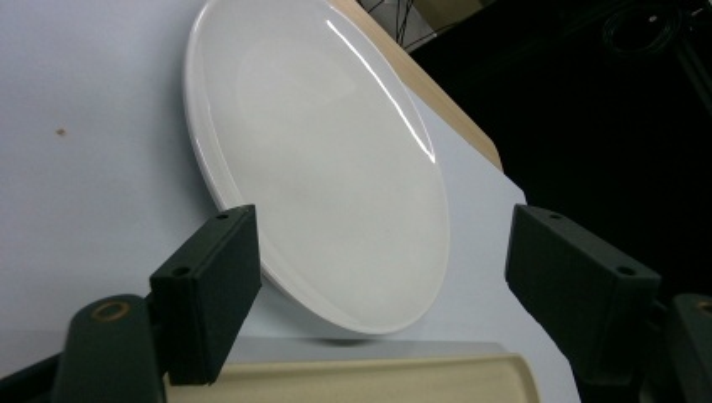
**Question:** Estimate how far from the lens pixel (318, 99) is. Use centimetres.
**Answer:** approximately 23.9 centimetres

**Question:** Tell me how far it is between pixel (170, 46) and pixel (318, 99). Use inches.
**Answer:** approximately 3.8 inches

